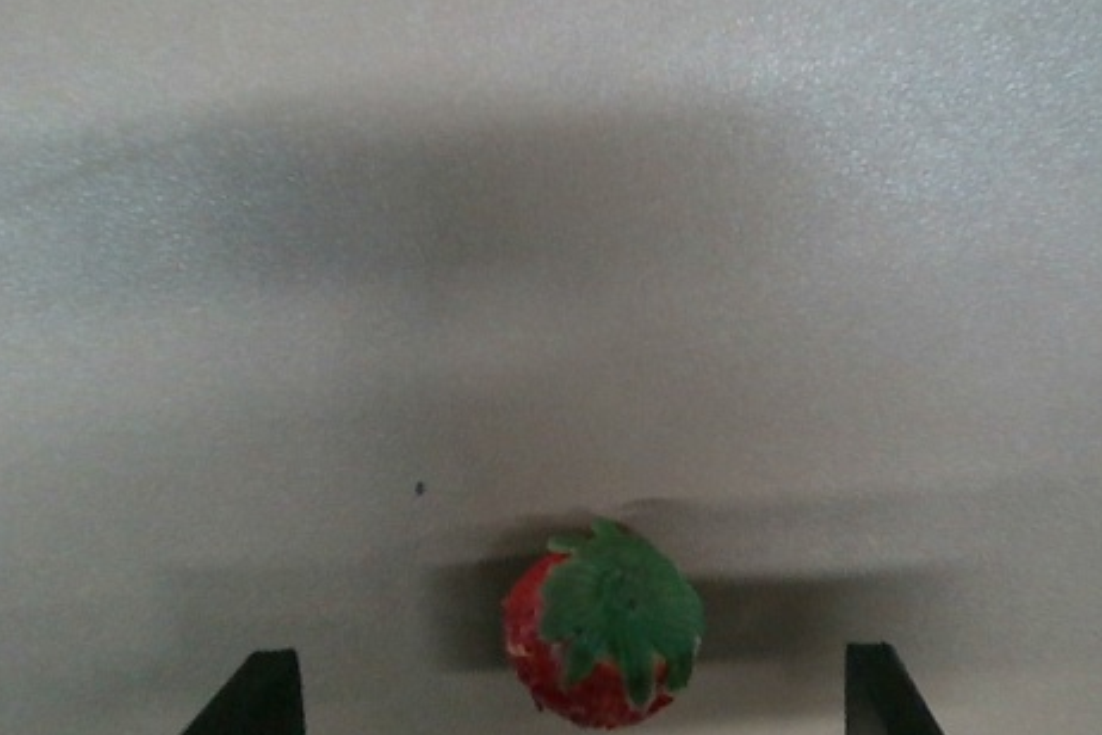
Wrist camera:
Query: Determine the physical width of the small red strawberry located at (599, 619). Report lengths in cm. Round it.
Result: ~3 centimeters.
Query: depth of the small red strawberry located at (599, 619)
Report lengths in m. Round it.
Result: ~0.15 meters.
